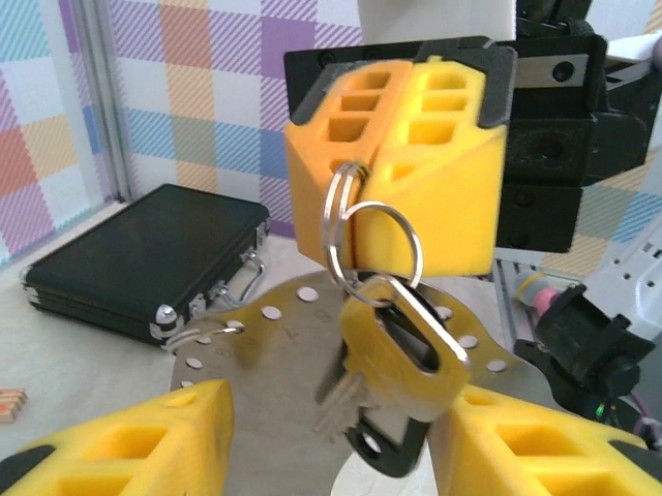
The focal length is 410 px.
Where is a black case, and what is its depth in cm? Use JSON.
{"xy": [148, 269], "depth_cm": 50.6}
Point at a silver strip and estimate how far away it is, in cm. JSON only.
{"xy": [534, 69], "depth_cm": 12.6}
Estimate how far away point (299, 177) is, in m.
0.090
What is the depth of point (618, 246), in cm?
66.7
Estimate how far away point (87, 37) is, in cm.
67.6
